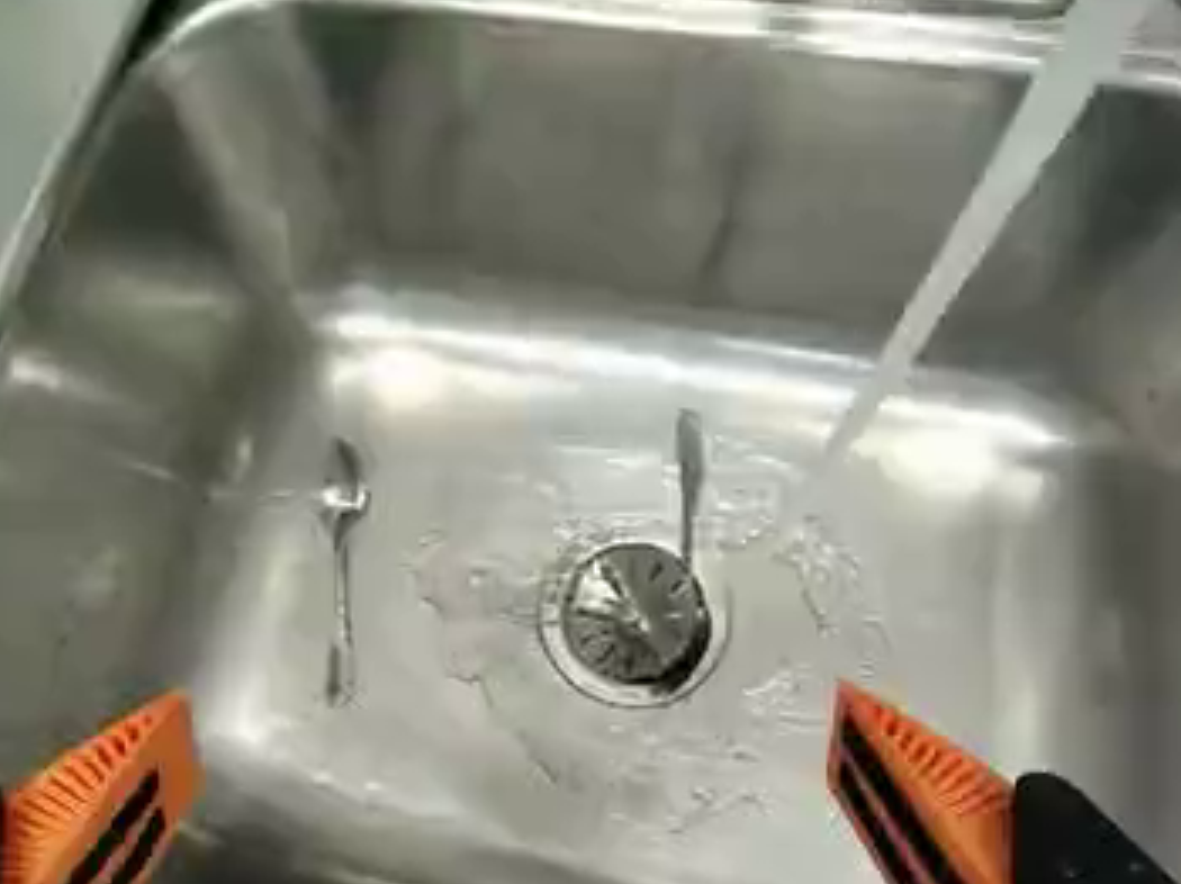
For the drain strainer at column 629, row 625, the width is 10.2 cm.
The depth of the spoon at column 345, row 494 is 49.8 cm.
